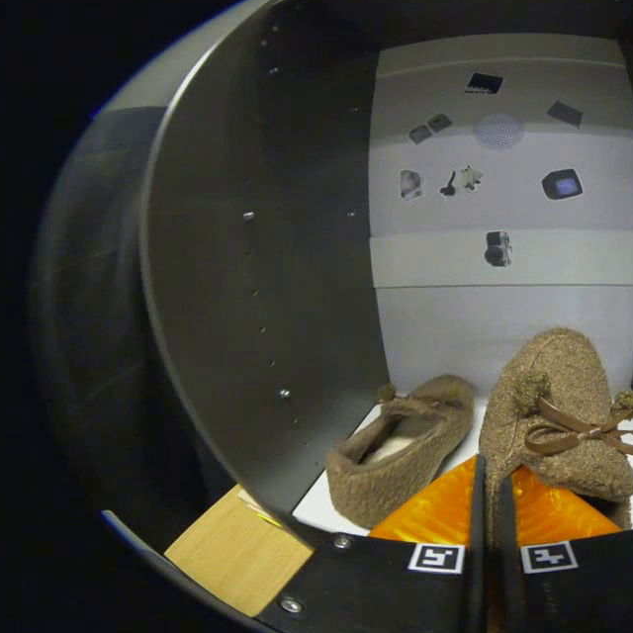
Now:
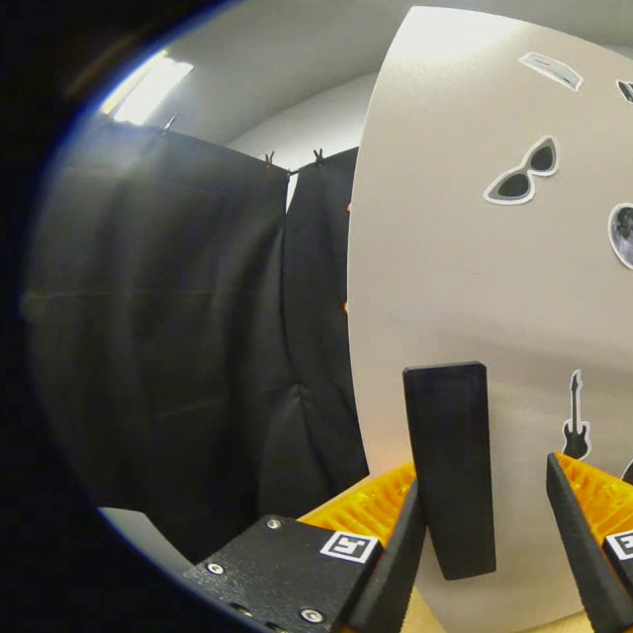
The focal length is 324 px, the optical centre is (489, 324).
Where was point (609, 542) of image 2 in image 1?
on the gripper
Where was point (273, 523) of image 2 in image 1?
on the gripper
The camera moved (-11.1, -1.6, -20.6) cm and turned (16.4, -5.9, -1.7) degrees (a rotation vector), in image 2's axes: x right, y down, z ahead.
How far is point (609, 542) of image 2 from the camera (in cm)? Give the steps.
Match in image 1: it moves with the camera, so can't triangulate
Depth by eye ≈ 6.5 cm
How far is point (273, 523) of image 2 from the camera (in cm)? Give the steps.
Match in image 1: it moves with the camera, so can't triangulate
Depth by eye ≈ 6.2 cm
